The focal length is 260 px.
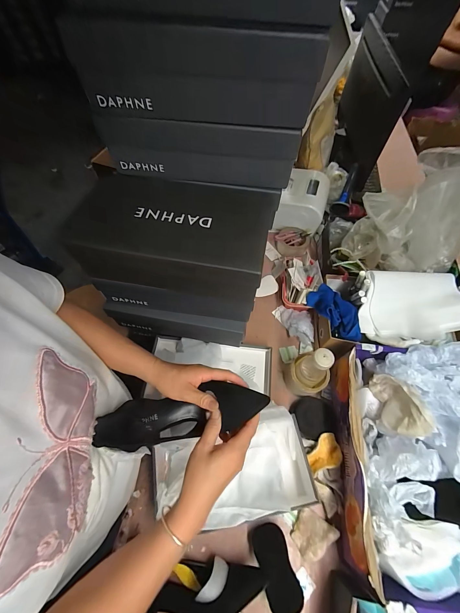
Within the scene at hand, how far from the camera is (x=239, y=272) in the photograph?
1.206 feet

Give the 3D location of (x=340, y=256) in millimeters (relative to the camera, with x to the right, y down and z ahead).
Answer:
(317, -143, 740)

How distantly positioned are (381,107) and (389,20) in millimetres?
913

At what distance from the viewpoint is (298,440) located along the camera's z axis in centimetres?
53.9

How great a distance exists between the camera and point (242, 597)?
42.5 centimetres

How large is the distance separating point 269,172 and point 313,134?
0.56 m

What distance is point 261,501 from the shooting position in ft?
1.43

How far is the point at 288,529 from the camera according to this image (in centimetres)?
51.2

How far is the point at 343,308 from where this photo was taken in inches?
24.94

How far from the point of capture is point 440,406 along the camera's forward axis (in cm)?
47.5

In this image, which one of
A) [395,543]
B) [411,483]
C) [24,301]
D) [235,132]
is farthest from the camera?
[411,483]

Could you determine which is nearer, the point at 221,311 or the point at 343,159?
the point at 221,311

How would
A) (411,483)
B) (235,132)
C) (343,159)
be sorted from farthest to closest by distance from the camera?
(343,159), (411,483), (235,132)

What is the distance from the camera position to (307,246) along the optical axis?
0.83 metres

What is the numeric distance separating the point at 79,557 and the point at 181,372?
285 mm

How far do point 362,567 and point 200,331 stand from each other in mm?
488

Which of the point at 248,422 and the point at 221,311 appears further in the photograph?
the point at 221,311

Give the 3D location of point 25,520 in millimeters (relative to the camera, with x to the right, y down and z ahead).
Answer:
(-159, 166, 201)

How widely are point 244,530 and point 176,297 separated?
0.49m

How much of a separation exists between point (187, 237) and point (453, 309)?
640 mm

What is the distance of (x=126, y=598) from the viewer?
10.70 inches

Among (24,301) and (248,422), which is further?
(248,422)

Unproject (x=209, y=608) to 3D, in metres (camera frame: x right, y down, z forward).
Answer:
(-0.034, 0.486, 0.416)
